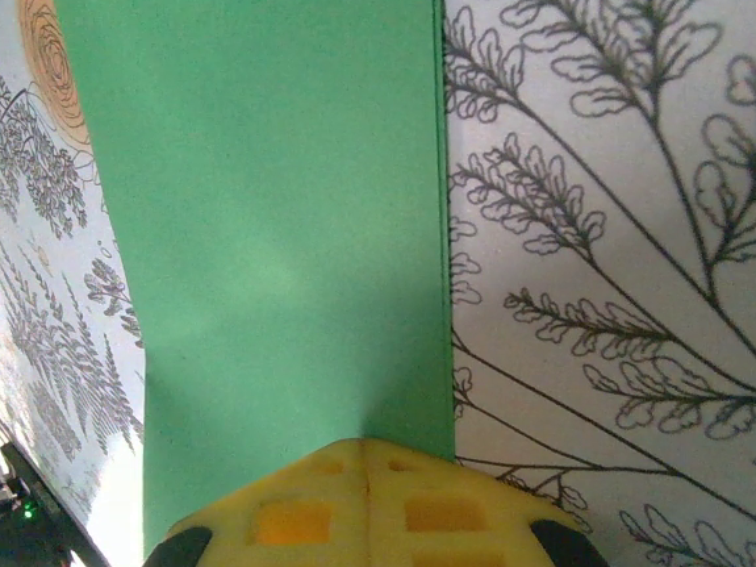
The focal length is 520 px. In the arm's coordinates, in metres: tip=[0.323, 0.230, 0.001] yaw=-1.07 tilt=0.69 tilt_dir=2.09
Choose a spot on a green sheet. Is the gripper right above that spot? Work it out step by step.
Green sheet: pixel (260, 92)
Where the gripper would land: (371, 464)
Error right in the image: about -0.019 m
Error up in the image: about 0.064 m
Image right, in the arm's axes = (cos(yaw), sin(yaw)) = (cos(-1.07), sin(-1.07)) = (0.480, -0.877)
Image up, in the arm's axes = (-sin(yaw), cos(yaw)) = (0.877, 0.480)
Move = error right * image right + error up * image up = -0.019 * (0.480, -0.877) + 0.064 * (0.877, 0.480) = (0.047, 0.047) m
Goal = tip + move = (0.323, 0.230) + (0.047, 0.047) = (0.370, 0.277) m
Length of the move = sqrt(0.047^2 + 0.047^2) = 0.066 m
Lined up (within 0.02 m)? 0.066 >= 0.02, so no
